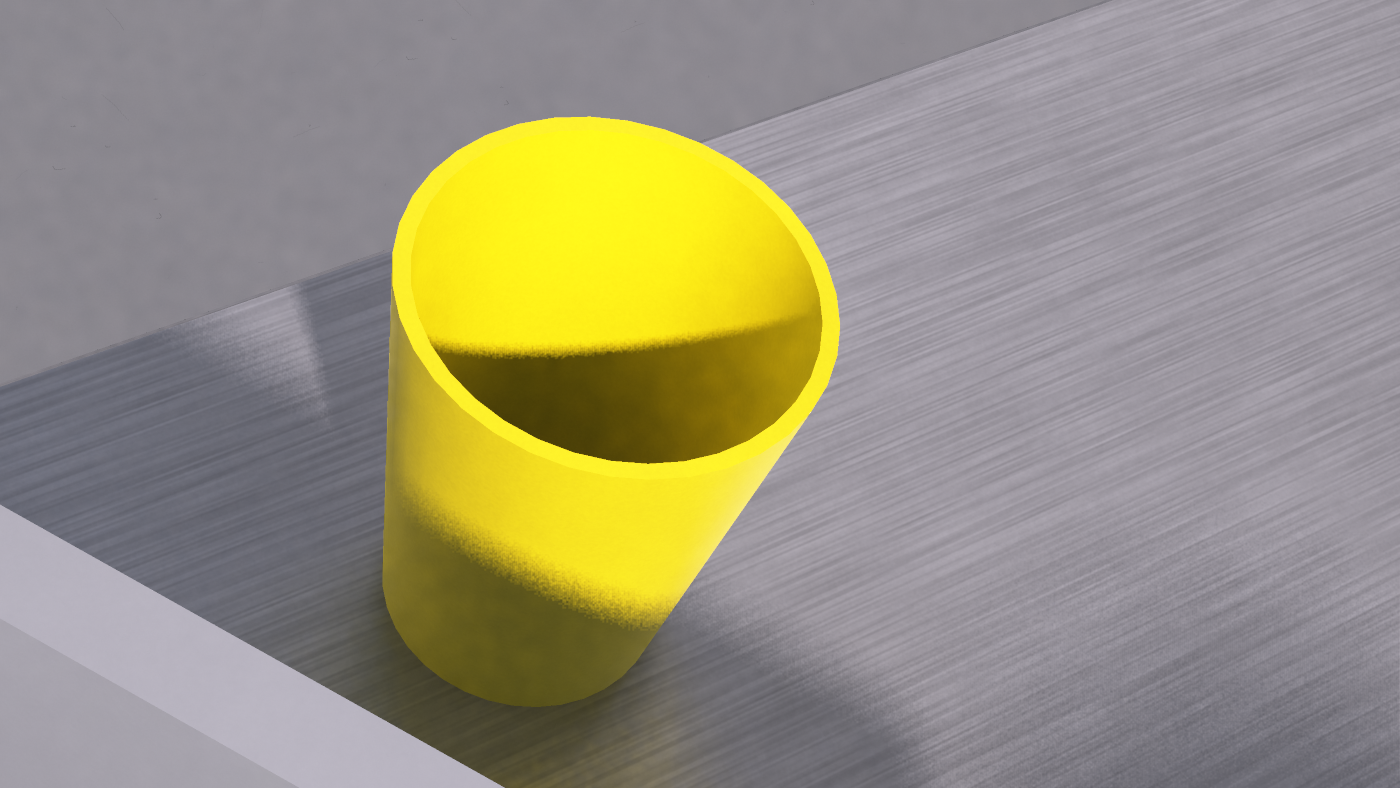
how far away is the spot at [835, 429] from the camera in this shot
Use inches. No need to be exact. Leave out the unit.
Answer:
23
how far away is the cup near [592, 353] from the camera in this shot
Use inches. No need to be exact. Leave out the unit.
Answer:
21
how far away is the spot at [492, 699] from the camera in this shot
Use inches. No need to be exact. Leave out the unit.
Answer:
21
